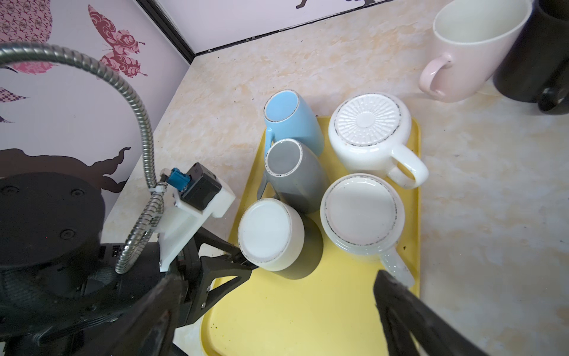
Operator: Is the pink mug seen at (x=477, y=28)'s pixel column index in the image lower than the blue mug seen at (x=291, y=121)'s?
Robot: no
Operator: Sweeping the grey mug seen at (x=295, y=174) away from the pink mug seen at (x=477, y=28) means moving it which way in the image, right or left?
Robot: left
